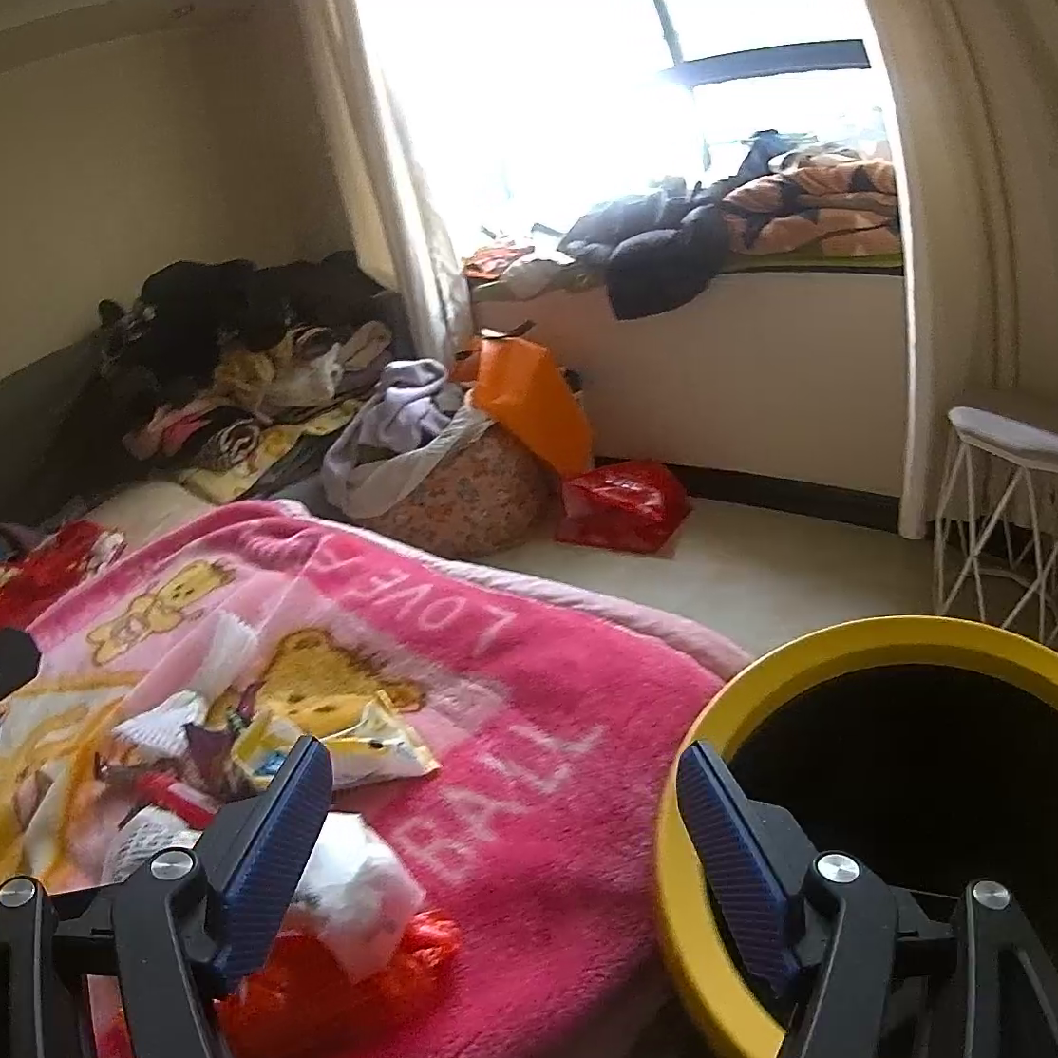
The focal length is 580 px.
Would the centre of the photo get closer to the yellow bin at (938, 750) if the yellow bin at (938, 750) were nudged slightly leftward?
yes
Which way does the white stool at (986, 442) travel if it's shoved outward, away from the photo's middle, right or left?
right
